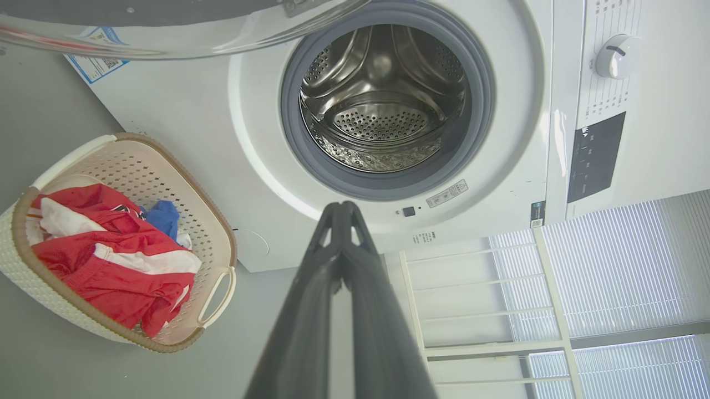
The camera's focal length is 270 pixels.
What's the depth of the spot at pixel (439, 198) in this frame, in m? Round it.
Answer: 0.54m.
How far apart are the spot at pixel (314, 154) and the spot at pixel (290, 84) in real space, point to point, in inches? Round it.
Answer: 5in.
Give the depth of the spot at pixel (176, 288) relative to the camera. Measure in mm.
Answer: 408mm.
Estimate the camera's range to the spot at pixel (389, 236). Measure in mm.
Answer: 589mm.
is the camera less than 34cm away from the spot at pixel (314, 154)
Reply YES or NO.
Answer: NO.
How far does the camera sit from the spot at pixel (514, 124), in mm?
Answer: 429mm.
